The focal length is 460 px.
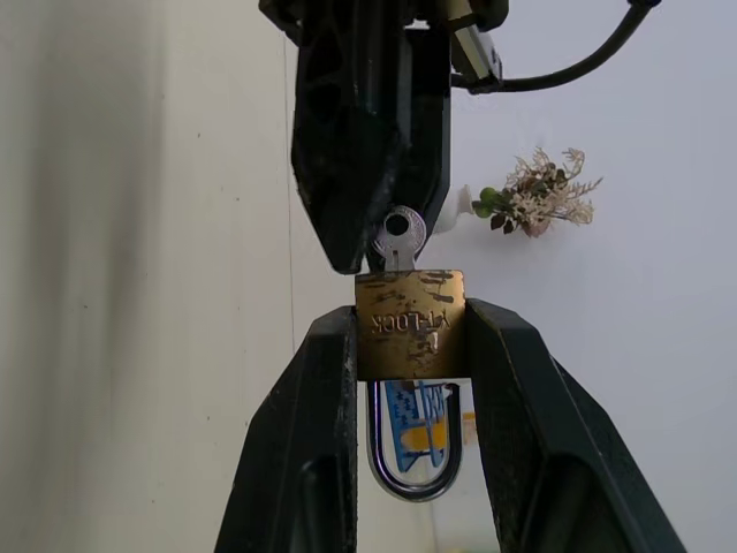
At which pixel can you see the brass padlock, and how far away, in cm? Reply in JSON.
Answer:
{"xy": [411, 324], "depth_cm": 9.5}

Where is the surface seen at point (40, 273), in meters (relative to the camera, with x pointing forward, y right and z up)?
(0.159, -0.116, 0.000)

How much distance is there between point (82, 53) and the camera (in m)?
0.20

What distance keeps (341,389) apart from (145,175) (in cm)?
19.4

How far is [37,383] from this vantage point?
0.15 m

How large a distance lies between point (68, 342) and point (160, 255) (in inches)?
2.59

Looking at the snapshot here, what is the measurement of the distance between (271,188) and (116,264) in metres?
0.17

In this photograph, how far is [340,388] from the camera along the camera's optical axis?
0.07 m

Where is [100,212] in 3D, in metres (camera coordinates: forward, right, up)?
(0.189, -0.112, 0.026)

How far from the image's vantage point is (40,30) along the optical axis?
0.18 m

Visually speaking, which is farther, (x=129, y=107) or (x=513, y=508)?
(x=129, y=107)

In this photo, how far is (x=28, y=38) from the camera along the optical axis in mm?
171

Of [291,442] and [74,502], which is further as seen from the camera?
[74,502]

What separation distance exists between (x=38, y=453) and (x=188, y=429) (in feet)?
0.24

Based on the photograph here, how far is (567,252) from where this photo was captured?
0.69 m

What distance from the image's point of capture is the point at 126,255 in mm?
198

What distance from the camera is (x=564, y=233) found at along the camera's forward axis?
69.8cm

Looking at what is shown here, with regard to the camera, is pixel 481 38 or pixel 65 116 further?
pixel 65 116
